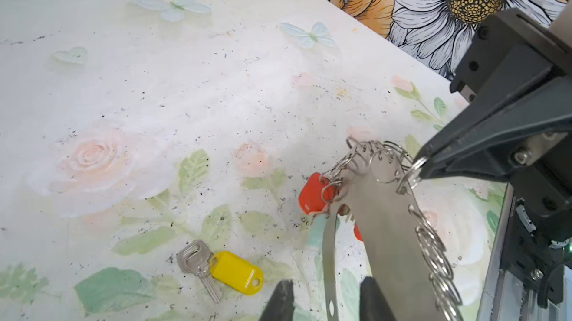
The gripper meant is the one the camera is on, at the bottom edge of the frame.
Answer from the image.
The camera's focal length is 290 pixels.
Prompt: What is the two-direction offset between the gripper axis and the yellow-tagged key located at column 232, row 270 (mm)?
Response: Go 78 millimetres to the left and 123 millimetres down.

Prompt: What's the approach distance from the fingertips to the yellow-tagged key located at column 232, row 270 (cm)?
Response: Something like 11 centimetres.

